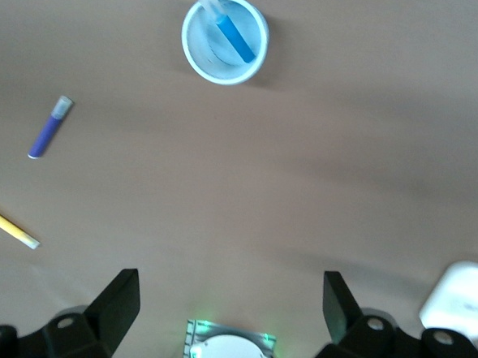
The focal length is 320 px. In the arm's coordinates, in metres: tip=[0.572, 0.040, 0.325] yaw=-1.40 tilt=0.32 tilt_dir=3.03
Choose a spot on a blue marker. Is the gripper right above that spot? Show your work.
Blue marker: pixel (62, 105)
Where the gripper would land: (265, 113)
Error right in the picture ≈ -0.308 m
Error up in the picture ≈ 0.010 m
Picture right, in the arm's axes = (cos(yaw), sin(yaw)) = (cos(-1.40), sin(-1.40)) = (0.170, -0.985)
Picture up, in the arm's axes = (-sin(yaw), cos(yaw)) = (0.985, 0.170)
Move = error right * picture right + error up * picture up = -0.308 * (0.170, -0.985) + 0.010 * (0.985, 0.170) = (-0.043, 0.305) m
Target = tip + move = (0.572, 0.040) + (-0.043, 0.305) = (0.529, 0.345) m
Distance to move = sqrt((-0.043)^2 + 0.305^2) = 0.308 m
Lined up (within 0.02 m)? 0.308 >= 0.02, so no
